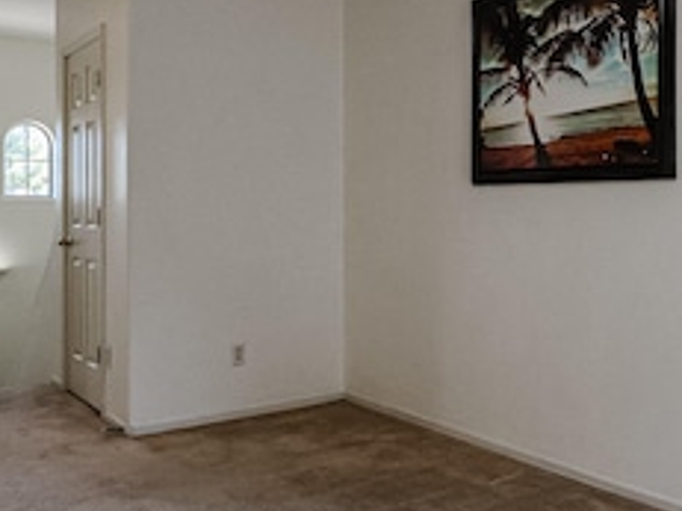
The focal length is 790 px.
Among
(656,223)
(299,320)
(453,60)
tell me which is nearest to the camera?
(656,223)

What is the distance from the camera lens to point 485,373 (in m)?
3.73

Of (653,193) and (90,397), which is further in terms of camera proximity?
(90,397)

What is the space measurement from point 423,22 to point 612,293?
1808 millimetres

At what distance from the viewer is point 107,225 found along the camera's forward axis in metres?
4.38

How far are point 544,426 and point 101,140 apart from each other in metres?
2.74

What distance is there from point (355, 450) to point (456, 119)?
5.43 feet

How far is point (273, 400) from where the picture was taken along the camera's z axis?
4551mm

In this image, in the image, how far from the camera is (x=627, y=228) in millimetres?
2959

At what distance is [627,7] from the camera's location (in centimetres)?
288

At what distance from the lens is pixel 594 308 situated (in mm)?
3124

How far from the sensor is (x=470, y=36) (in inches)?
146

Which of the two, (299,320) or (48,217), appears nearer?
(299,320)

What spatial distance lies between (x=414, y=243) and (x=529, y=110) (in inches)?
42.2

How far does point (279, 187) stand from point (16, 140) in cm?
463

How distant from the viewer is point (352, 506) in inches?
122

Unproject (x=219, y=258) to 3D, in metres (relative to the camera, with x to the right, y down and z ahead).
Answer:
(-0.59, 0.00, 4.36)

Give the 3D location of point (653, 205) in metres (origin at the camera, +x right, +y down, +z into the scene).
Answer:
(1.19, -0.19, 2.84)

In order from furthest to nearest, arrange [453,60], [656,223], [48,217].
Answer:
1. [48,217]
2. [453,60]
3. [656,223]

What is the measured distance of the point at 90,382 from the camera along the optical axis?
4765 millimetres

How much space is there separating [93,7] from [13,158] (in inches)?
160

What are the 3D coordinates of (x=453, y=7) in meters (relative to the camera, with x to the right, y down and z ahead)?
(0.58, -1.23, 3.84)

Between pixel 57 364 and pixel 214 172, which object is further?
pixel 57 364
